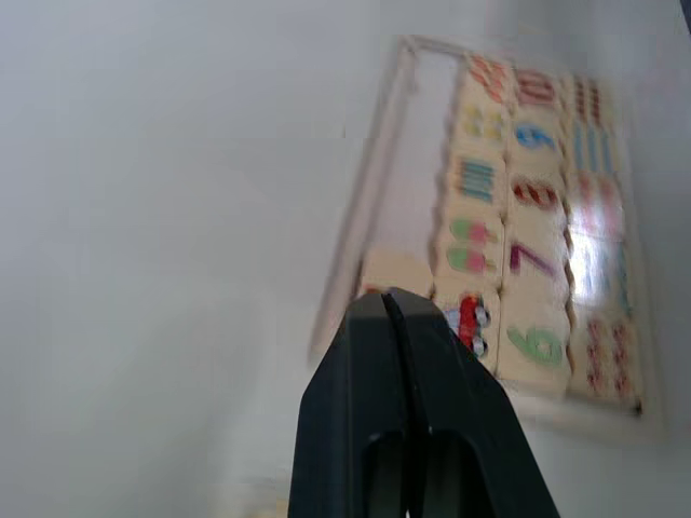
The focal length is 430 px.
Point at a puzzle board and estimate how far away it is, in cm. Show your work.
Location: (492, 209)
Edge pixels: (357, 189), (644, 272)
Size in pixels = √((644 - 357)² + (272 - 189)²) = 299 px
Actual size ≈ 13.0 cm
Distance = focal length · actual size / size in pixels = 430 · 13.0 / 299 = 18.7 cm
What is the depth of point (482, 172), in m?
0.196
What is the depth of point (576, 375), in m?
0.155
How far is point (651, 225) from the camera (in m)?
0.199
